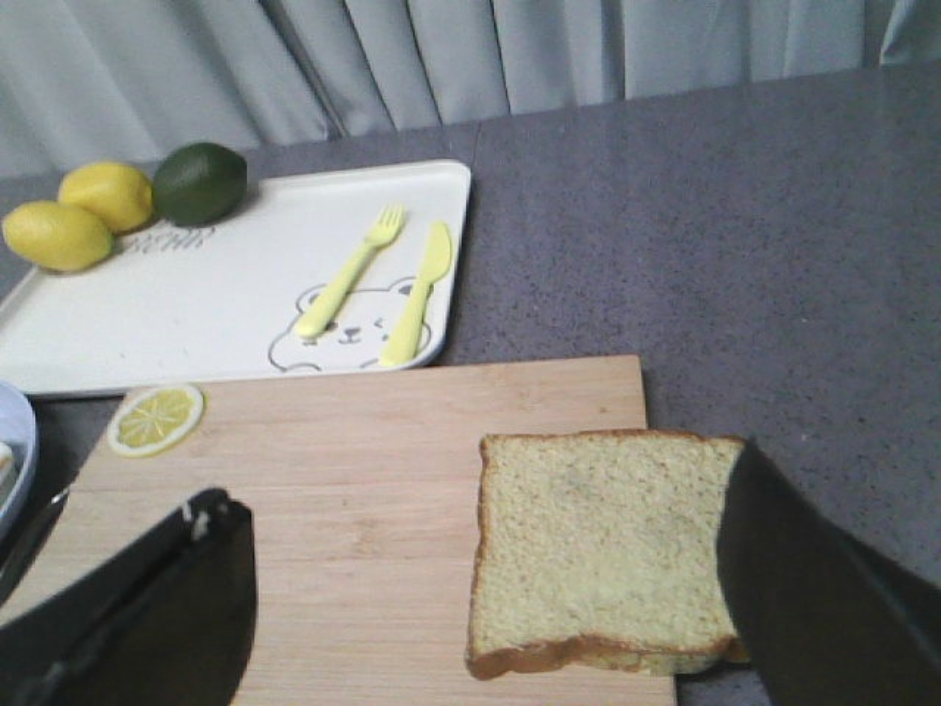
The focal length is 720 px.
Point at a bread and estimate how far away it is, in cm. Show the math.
Position in the image: (599, 521)
Edge pixels: (602, 666), (607, 431)
Apparent size = √((607 - 602)² + (666 - 431)²) = 235 px
Actual size ≈ 11.0 cm
Distance from the camera = focal length × actual size / apparent size = 720 × 11.0 / 235 = 33.7 cm
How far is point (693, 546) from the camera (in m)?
0.314
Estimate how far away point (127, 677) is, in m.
0.081
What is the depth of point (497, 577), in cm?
31.8
